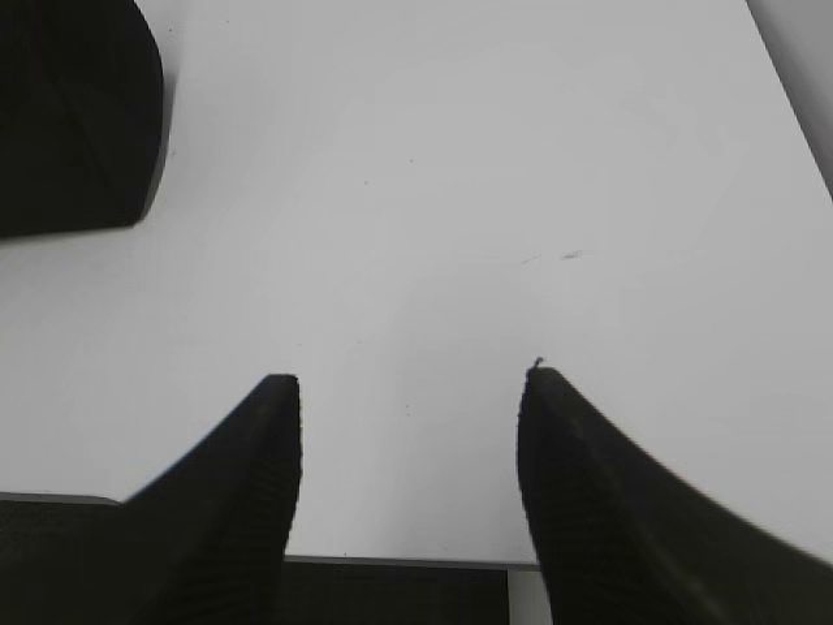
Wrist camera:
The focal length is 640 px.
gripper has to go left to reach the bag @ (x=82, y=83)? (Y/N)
Y

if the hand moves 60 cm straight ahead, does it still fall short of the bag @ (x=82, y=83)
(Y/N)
N

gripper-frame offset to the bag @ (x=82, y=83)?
17.4 cm to the left, 3.0 cm up, 26.9 cm forward

